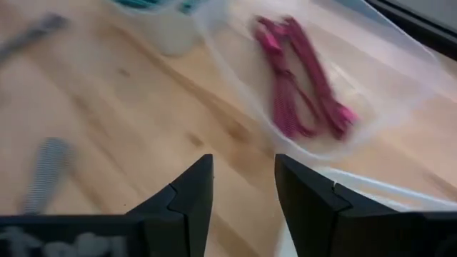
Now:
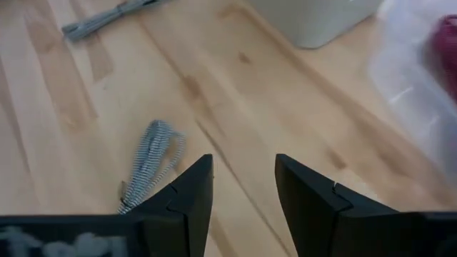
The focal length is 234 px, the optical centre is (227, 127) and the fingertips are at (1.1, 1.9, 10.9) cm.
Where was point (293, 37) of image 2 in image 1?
[160, 48]
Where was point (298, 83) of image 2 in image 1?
[167, 86]
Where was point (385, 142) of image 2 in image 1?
[230, 119]
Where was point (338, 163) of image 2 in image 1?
[196, 142]
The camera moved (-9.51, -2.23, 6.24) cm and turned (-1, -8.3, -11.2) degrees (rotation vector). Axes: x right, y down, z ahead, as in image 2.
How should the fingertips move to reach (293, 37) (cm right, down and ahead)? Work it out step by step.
Match in image 1: (160, 48)
Lens distortion: small
Corrected for the turn = (160, 48) rotated by (1, 8.3, 11.2) degrees = (211, 37)
Parallax in x = 211 − 293 = -82 px
Pixels from centre = 211 − 227 = -16 px
Depth = (focal length × move right − pixels from centre × move ahead) ÷ parallax = (234 × (-9.51) − (-16) × 6.24) ÷ (-82) = (-2225.34 − (-99.84)) ÷ (-82) = -2125.5 ÷ (-82) = 25.9 cm
Right of the camera ≈ 7.5 cm
Down from the camera ≈ -10.1 cm
From the fingertips = (right, down, depth) − fingertips = (7.5, -10.1, 25.9) − (1.1, 1.9, 10.9) = (6.4, -12.0, 15.0) cm
Would closing now pinch that exact spot? no
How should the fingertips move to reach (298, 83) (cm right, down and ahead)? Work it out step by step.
Match in image 1: (167, 86)
Lens distortion: small
Corrected for the turn = (167, 86) rotated by (1, 8.3, 11.2) degrees = (211, 75)
Parallax in x = 211 − 298 = -87 px
Pixels from centre = 211 − 227 = -16 px
Depth = (focal length × move right − pixels from centre × move ahead) ÷ parallax = (234 × (-9.51) − (-16) × 6.24) ÷ (-87) = (-2225.34 − (-99.84)) ÷ (-87) = -2125.5 ÷ (-87) = 24.4 cm
Right of the camera = (x − centre x) × depth ÷ focal length = (298 − 227) × 24.4 ÷ 234 = 7.4 cm
Down from the camera = (y − centre y) × depth ÷ focal length = (83 − 127) × 24.4 ÷ 234 = -4.6 cm
From the fingertips = (right, down, depth) − fingertips = (7.4, -4.6, 24.4) − (1.1, 1.9, 10.9) = (6.3, -6.5, 13.5) cm
Would closing now pinch that exact spot? no
